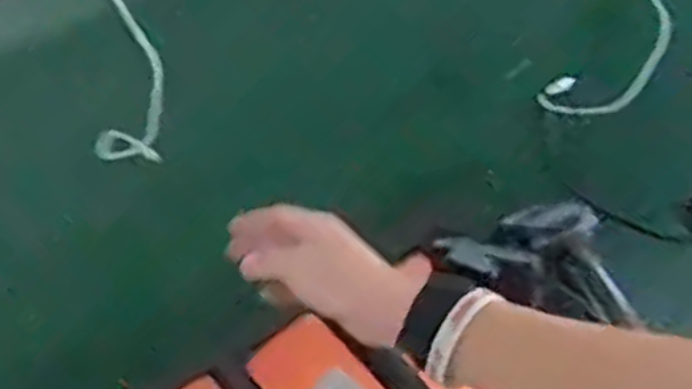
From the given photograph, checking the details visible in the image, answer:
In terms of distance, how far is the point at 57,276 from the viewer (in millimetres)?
717

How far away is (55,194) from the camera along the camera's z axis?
71.2 centimetres

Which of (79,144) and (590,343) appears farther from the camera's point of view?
(79,144)

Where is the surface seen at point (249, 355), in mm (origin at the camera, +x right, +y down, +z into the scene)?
(-79, 131, 720)

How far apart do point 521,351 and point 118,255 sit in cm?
34.8

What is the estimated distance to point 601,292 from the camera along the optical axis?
77.8 centimetres

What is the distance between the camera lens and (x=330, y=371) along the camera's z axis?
0.72 metres

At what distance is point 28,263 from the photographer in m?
0.71

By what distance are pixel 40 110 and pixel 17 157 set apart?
0.139ft

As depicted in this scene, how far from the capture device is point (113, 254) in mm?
722

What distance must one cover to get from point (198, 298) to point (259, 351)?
68 millimetres

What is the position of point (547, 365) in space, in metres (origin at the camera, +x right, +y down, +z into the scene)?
(0.110, 0.096, 0.520)

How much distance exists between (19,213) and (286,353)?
248 millimetres

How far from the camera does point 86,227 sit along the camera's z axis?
2.361 feet

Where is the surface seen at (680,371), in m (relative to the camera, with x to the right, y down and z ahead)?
(0.169, 0.092, 0.495)

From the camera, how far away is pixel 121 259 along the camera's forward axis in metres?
0.72

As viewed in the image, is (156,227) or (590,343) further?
(156,227)

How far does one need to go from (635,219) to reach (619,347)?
0.36 m

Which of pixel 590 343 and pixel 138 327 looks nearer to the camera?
pixel 590 343

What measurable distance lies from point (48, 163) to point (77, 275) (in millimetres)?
96

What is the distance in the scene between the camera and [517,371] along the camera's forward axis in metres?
0.53
